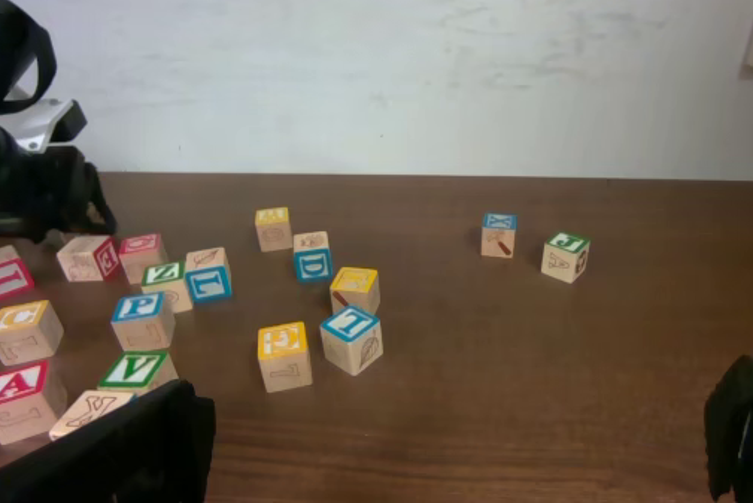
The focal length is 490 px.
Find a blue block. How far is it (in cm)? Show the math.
Pixel: (209, 284)
Edge pixels: (188, 289), (228, 280)
Span in the image = sqrt((228 - 188)**2 + (289 - 280)**2) = 41 px
True span ~ 3.2 cm
Distance from the camera = focal length * true span / span in the image = 490 * 3.2 / 41 = 38.2 cm
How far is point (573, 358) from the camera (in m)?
0.347
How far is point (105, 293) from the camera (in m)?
0.414
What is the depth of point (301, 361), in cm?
31.5
